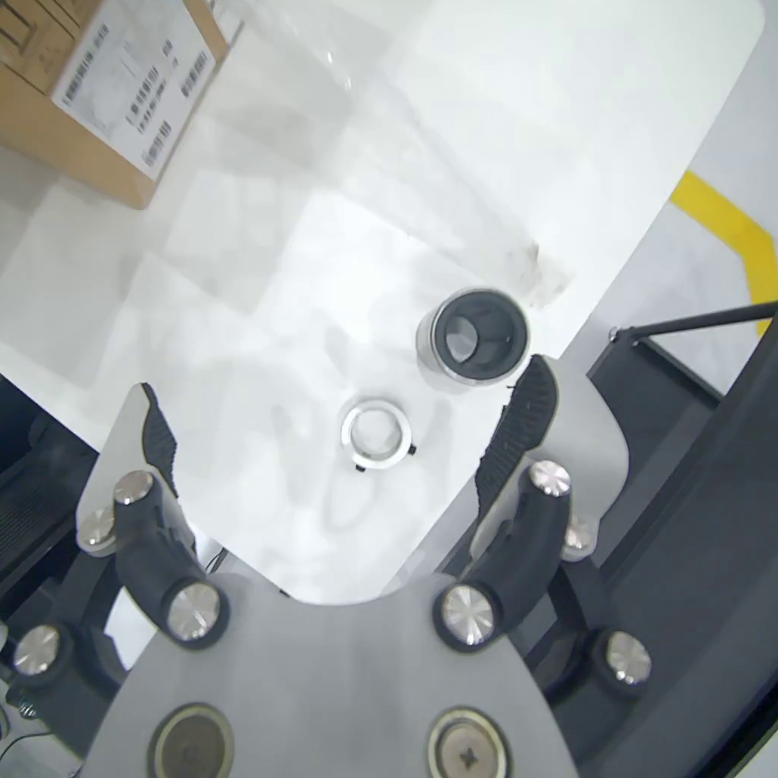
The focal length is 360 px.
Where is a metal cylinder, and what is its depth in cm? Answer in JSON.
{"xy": [473, 338], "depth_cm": 24.9}
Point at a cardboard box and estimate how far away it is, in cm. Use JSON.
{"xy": [87, 78], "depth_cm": 18.3}
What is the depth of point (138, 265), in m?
0.279
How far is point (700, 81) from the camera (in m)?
0.223
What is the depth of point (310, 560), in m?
0.272
